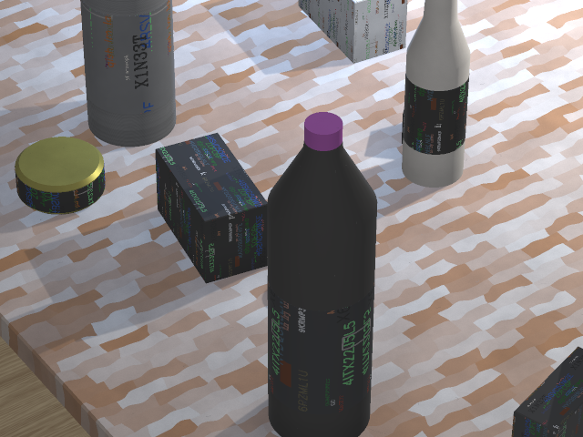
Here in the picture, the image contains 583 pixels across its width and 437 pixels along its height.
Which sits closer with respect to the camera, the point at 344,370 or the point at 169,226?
the point at 344,370

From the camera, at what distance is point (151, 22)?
7.327ft

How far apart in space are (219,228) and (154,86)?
0.726ft

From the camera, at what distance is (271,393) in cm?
198.8

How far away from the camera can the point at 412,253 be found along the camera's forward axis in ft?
7.19

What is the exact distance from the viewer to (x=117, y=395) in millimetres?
2039

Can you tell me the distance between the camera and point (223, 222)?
211.9 centimetres

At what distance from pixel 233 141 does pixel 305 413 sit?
437 millimetres

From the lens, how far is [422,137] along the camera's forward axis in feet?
7.33

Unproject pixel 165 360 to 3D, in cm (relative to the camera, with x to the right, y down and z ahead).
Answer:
(-11.1, 12.6, 207.4)

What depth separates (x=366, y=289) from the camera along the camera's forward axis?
1903 mm

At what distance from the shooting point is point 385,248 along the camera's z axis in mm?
2195

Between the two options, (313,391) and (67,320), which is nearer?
(313,391)

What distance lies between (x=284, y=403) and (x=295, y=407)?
0.038 ft

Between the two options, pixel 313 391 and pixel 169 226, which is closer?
pixel 313 391

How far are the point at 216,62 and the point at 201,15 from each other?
0.09m

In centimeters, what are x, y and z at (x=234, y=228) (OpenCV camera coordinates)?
(-5.2, 0.9, 212.9)
